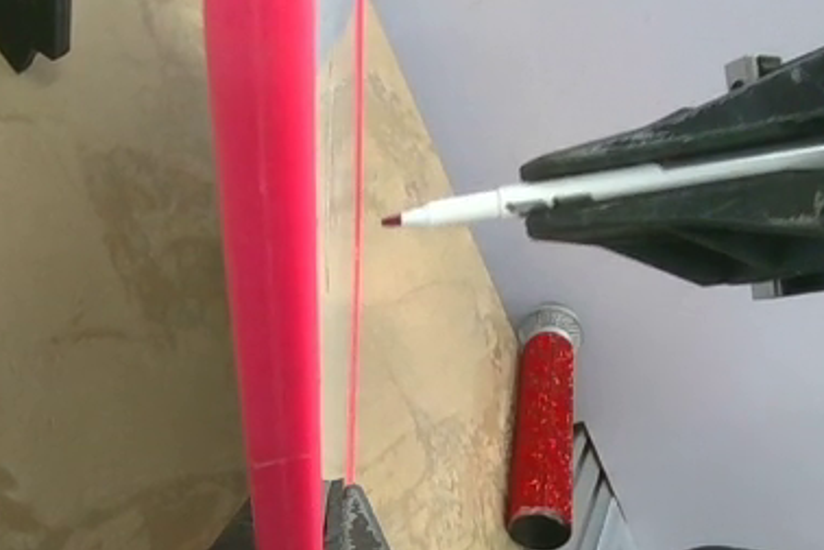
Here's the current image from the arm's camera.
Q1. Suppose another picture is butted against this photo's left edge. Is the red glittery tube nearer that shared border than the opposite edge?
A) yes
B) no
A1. B) no

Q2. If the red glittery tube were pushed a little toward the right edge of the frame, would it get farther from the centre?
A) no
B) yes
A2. B) yes

